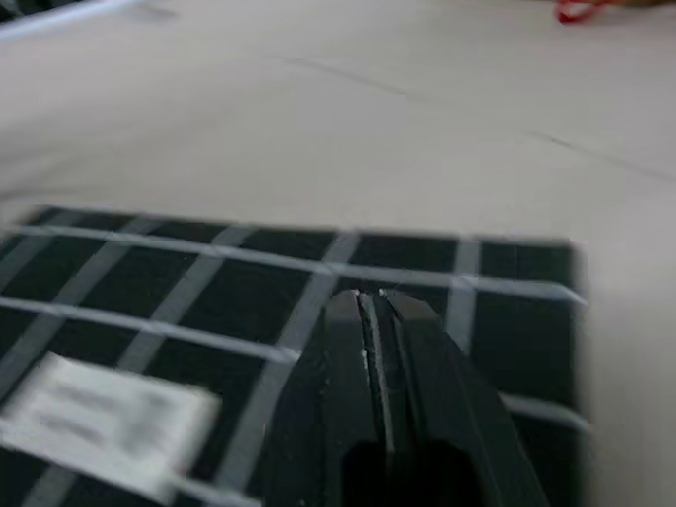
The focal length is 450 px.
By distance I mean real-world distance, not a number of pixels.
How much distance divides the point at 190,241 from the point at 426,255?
9.3cm

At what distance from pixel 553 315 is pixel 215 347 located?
10.0cm

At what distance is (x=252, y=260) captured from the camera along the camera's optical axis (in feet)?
0.542

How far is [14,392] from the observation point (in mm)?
132

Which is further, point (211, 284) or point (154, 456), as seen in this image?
point (211, 284)

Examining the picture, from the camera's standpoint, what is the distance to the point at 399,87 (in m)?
0.291

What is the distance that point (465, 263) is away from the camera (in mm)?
150

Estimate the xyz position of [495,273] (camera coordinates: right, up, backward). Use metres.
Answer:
(0.050, -0.006, -0.145)

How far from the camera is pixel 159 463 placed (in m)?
0.108

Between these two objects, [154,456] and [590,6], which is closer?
[154,456]

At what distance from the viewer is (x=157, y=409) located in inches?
4.71

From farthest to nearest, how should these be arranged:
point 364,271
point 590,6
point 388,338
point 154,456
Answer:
point 590,6 > point 364,271 > point 154,456 > point 388,338

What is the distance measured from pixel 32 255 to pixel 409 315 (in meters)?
0.180

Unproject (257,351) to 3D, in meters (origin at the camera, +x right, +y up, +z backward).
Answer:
(-0.024, -0.029, -0.132)

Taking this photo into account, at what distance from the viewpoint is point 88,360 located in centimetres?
13.7

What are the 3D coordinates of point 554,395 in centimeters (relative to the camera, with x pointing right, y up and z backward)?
(5.3, -3.5, -11.0)

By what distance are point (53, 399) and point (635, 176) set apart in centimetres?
23.2

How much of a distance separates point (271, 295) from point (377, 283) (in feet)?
0.117

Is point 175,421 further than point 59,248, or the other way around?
point 59,248

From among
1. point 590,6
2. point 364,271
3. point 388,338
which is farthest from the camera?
point 590,6

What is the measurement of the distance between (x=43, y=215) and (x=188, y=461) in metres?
0.163

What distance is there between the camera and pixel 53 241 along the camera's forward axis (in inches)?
7.55

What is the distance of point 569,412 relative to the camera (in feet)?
0.352
